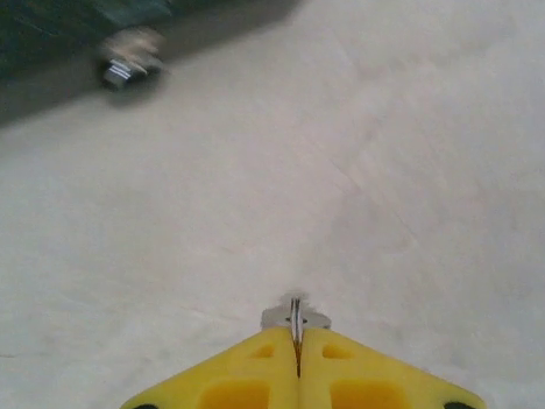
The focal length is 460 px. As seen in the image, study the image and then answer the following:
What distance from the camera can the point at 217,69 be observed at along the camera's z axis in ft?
0.934

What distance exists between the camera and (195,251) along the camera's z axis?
0.281 metres

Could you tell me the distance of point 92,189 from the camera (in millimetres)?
263

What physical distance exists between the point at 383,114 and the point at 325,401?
0.280m

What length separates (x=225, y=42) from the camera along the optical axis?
286 millimetres

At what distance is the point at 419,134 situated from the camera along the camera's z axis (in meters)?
0.329

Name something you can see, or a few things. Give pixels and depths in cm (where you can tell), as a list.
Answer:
- padlock [131, 61]: 21.3 cm
- key [296, 315]

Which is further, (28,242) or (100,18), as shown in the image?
(28,242)

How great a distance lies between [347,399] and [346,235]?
0.242 meters

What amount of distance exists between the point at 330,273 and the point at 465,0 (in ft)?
0.780

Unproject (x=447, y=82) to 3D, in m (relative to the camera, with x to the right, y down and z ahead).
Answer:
(0.134, -0.093, 0.337)

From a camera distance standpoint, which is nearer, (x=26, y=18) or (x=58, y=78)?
(x=26, y=18)

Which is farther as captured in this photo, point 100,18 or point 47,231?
point 47,231

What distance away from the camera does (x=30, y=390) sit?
0.835 feet

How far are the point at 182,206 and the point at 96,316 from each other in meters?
0.077

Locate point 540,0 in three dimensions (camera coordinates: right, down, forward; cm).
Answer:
(22.9, -17.4, 36.7)

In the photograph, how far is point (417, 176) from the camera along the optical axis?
328 millimetres

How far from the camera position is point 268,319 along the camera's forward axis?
0.962 ft
